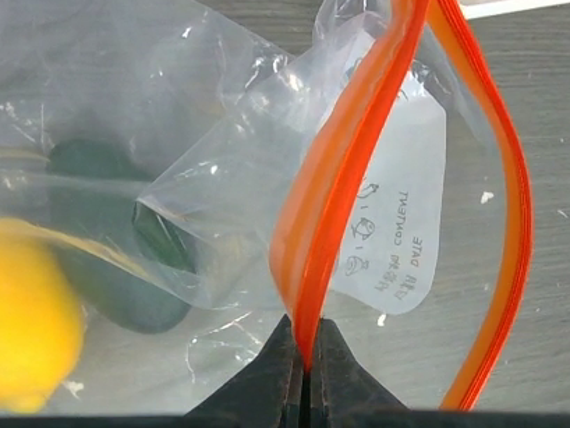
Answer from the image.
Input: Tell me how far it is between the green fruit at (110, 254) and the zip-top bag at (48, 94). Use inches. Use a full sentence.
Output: The segment joining the green fruit at (110, 254) and the zip-top bag at (48, 94) has a length of 3.4 inches.
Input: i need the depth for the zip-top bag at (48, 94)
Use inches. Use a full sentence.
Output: From the viewpoint of this photo, the zip-top bag at (48, 94) is 11.2 inches away.
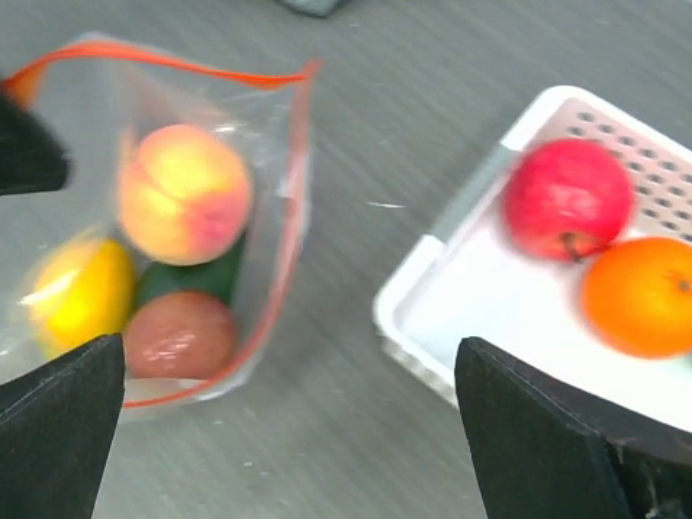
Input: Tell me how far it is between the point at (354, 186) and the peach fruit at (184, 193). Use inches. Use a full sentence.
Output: The segment joining the point at (354, 186) and the peach fruit at (184, 193) has a length of 6.8 inches.
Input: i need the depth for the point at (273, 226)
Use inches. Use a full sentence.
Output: From the viewpoint of this photo, the point at (273, 226) is 17.1 inches away.
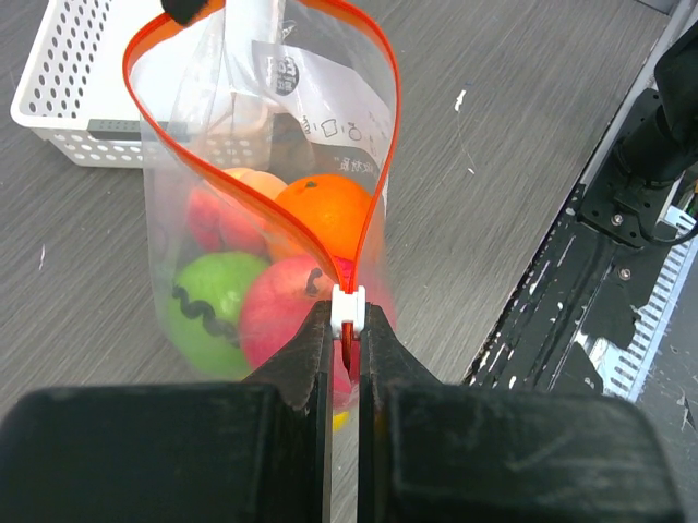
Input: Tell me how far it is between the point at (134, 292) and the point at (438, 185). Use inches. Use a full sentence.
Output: The segment joining the point at (134, 292) and the point at (438, 185) has a length of 12.1 inches.
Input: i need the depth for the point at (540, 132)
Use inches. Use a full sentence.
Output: From the viewpoint of this photo, the point at (540, 132) is 18.3 inches away.
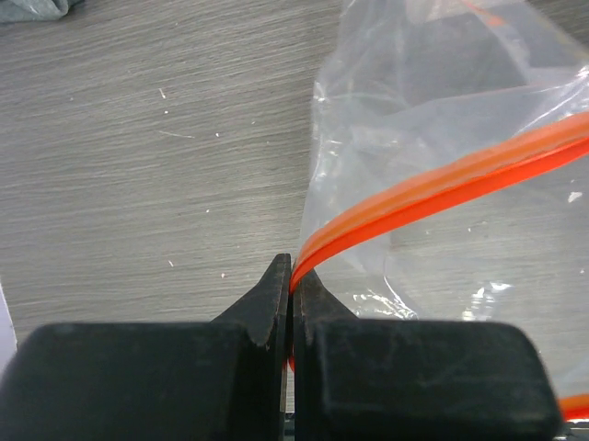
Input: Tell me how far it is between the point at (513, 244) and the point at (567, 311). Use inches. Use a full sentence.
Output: The segment joining the point at (513, 244) and the point at (567, 311) has a length of 2.9 inches.
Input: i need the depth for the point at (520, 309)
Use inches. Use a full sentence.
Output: From the viewpoint of this photo, the point at (520, 309) is 12.2 inches away.
